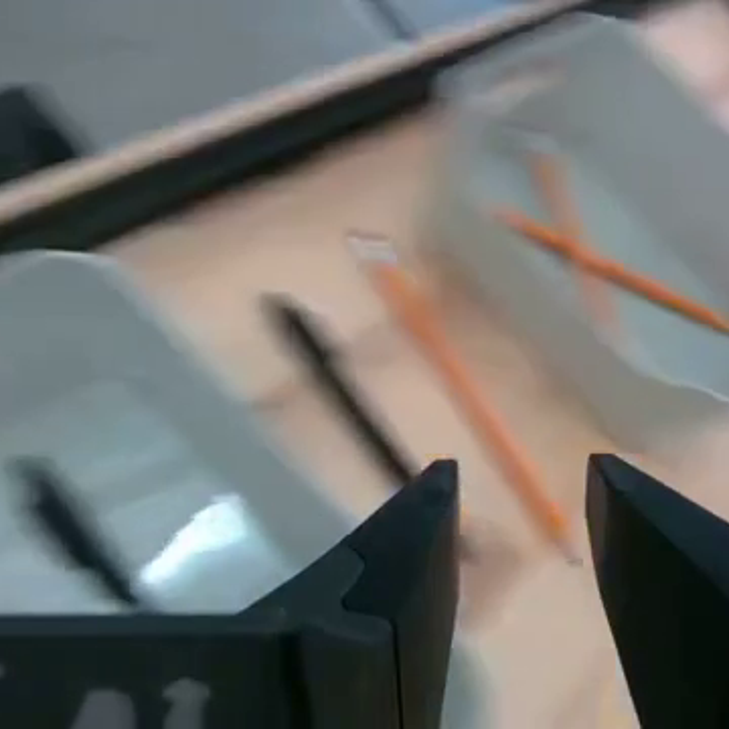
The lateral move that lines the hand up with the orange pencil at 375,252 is 0.053 m left.
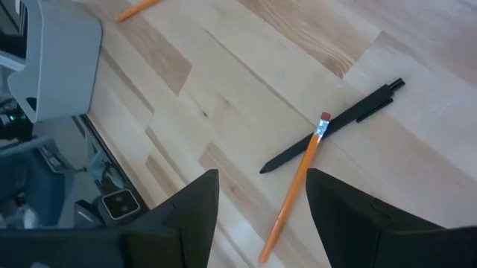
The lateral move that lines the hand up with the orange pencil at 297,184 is 0.043 m right.
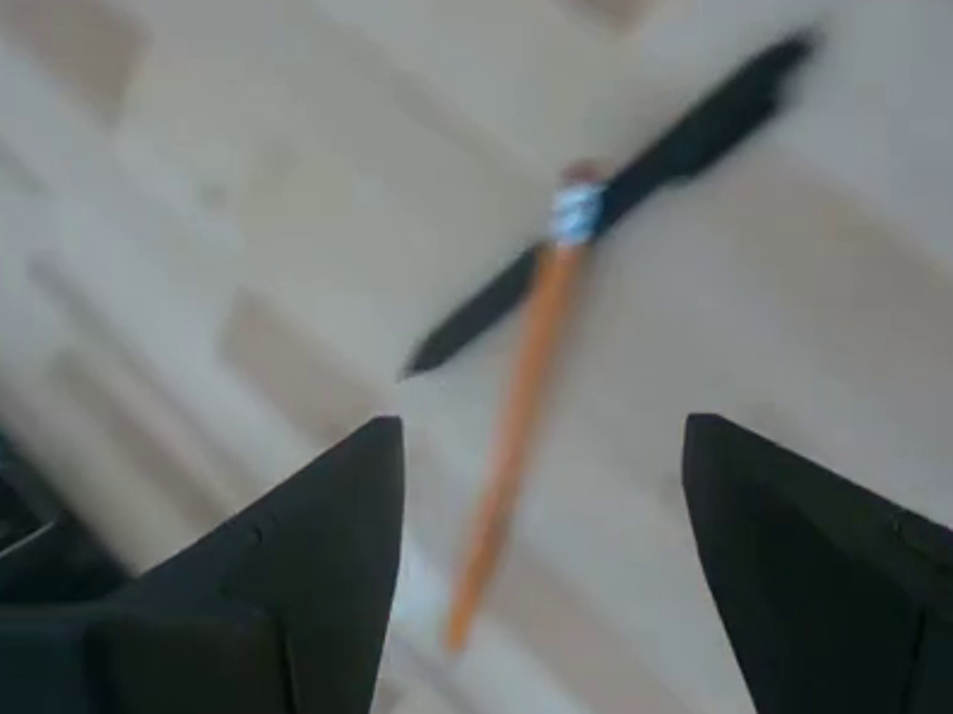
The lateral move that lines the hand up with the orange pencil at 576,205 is 0.015 m right.
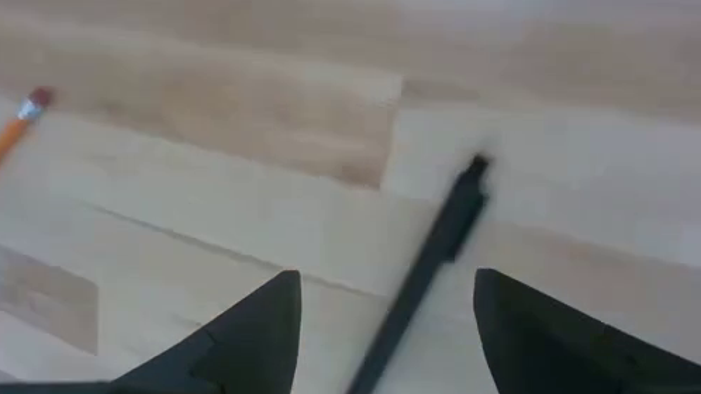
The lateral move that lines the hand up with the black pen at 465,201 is 0.032 m right.
